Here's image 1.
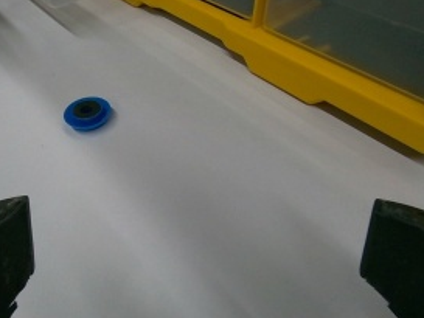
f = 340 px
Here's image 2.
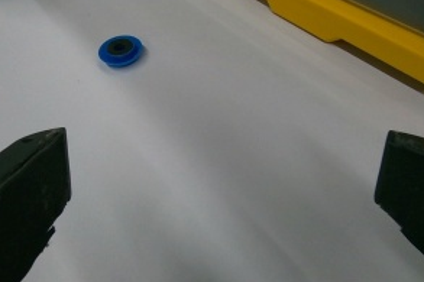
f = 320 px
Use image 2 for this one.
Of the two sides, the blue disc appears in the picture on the left.
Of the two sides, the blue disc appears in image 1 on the left.
